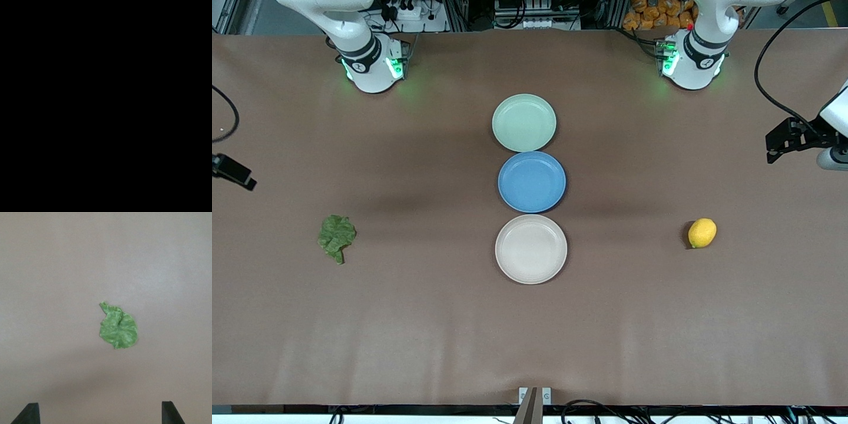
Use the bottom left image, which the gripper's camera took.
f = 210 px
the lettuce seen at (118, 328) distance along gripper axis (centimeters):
43.3
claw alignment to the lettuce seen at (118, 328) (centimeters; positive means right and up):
[+2.4, +1.3]
